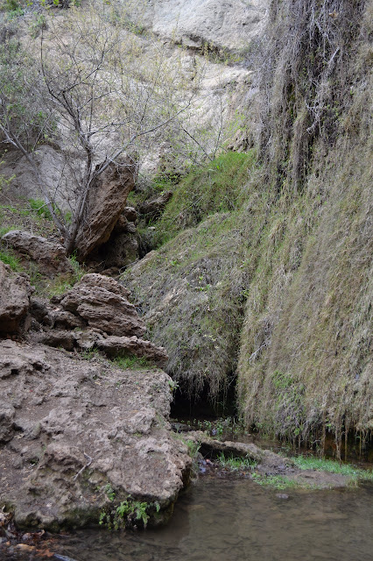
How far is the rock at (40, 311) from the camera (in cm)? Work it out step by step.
Edges: (38, 297), (39, 322)
Actual size ≈ 31.5 cm
Size in the image = √((39 - 38)² + (322 - 297)²) = 25 px
Focal length ≈ 480 px
Distance from the camera = focal length × actual size / size in the image = 480 × 31.5 / 25 = 604.8 cm
